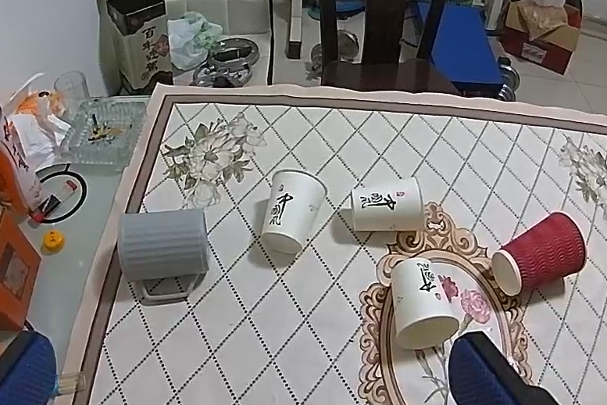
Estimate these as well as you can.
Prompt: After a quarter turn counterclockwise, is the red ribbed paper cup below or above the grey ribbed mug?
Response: above

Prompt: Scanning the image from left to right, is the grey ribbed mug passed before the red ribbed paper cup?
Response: yes

